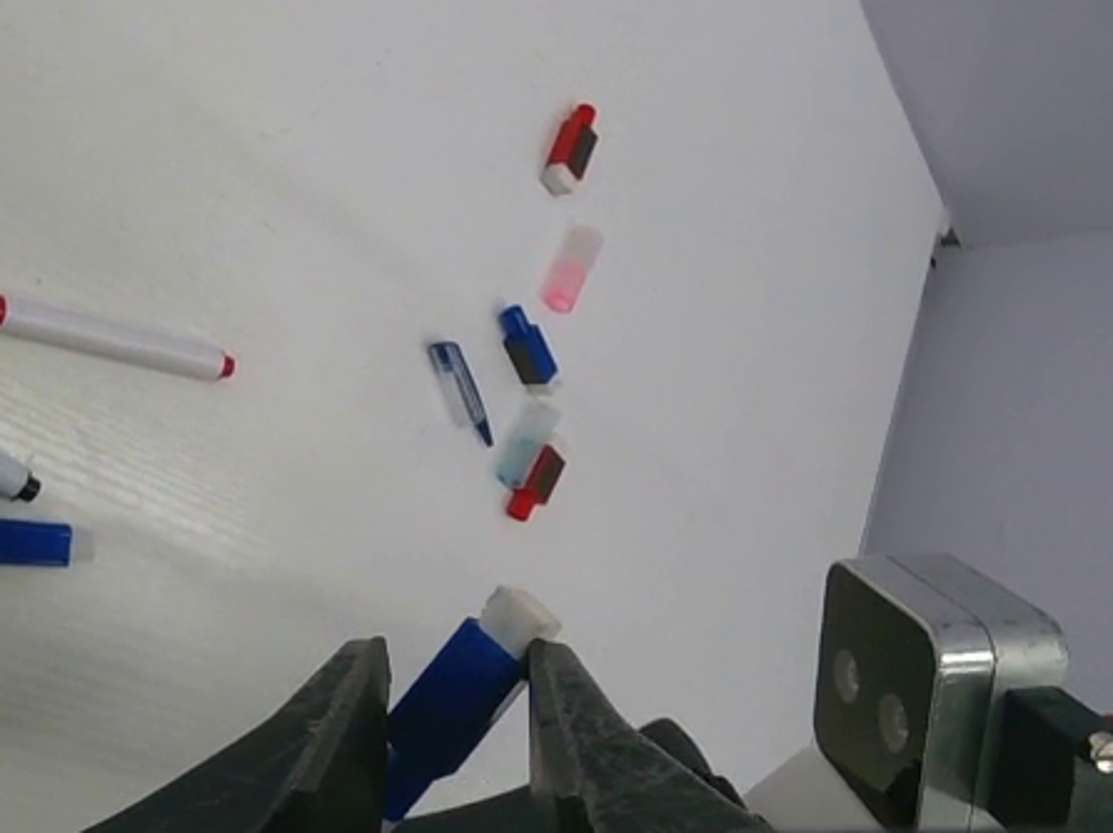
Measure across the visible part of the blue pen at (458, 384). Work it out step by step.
Actual span: about 3.8 cm
Endpoints: (442, 342), (475, 429)
Span in the image = sqrt((475 - 442)^2 + (429 - 342)^2) = 93 px
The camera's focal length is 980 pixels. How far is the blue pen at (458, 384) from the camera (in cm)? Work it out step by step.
Depth = focal length * actual span / span in the image = 980 * 3.8 / 93 = 40.0 cm
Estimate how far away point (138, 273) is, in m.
0.281
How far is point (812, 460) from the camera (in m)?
0.643
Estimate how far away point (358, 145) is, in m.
0.335
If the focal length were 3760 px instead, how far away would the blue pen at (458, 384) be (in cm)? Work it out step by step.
Depth = focal length * actual span / span in the image = 3760 * 3.8 / 93 = 153.6 cm
